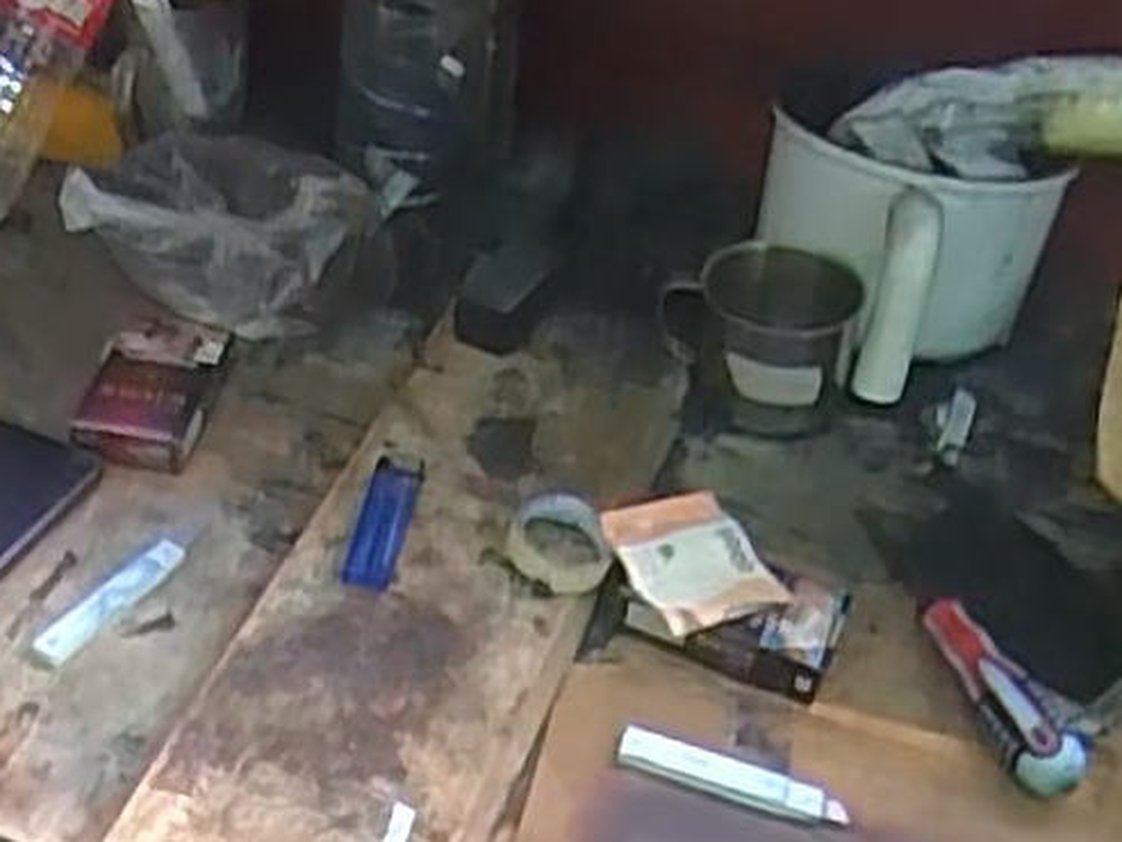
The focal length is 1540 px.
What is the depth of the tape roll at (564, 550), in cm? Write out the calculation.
Edges: (504, 550), (610, 550)
True size ≈ 4.9 cm
Size in pixels = 610 - 504 = 106 px
Depth = focal length * true size / size in pixels = 1540 * 4.9 / 106 = 71.2 cm
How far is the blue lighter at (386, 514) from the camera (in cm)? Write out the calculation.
Edges: (403, 461), (362, 588)
True size ≈ 6.2 cm
Size in pixels = sqrt((403 - 362)^2 + (588 - 461)^2) = 133 px
Depth = focal length * true size / size in pixels = 1540 * 6.2 / 133 = 71.8 cm
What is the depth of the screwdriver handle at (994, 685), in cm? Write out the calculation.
Edges: (921, 616), (1076, 786)
True size ≈ 10.0 cm
Size in pixels = sqrt((1076 - 921)^2 + (786 - 616)^2) = 230 px
Depth = focal length * true size / size in pixels = 1540 * 10.0 / 230 = 67.0 cm
